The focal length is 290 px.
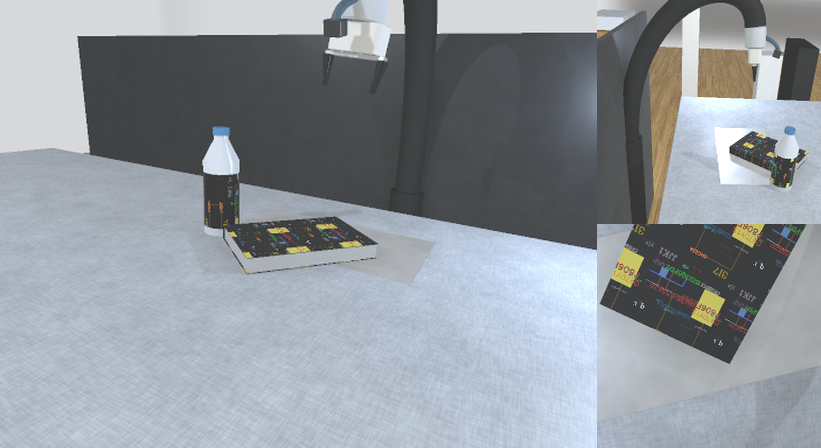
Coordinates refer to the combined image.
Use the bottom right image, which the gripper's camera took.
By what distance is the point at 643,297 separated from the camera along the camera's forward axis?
314mm

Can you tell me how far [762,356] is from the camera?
0.37 m

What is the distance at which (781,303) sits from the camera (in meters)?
0.36

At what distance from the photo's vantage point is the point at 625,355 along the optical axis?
35.6cm

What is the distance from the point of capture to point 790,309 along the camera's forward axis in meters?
0.36

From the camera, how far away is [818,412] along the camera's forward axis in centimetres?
40.1

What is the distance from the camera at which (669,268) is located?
1.013 feet

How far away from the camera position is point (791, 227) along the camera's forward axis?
309 mm
